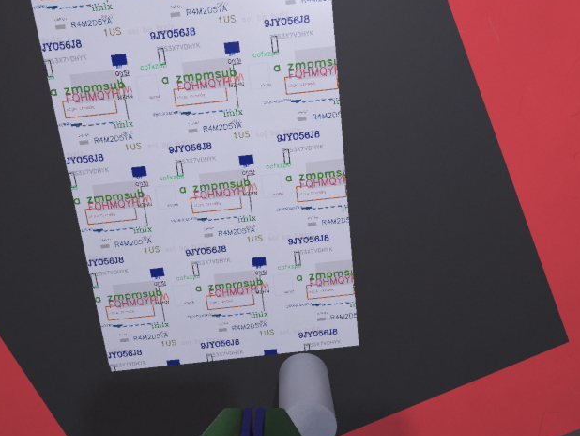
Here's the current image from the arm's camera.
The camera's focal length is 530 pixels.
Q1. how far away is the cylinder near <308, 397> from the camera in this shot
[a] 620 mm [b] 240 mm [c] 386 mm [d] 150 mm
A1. c

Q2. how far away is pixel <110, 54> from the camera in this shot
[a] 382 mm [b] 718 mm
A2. a

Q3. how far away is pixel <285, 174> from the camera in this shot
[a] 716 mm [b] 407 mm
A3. b

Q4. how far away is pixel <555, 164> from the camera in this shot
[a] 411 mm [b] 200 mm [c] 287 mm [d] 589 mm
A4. a

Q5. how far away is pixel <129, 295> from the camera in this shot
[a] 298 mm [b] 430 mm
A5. b

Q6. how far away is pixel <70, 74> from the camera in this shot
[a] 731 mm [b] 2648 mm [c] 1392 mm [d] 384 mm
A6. d

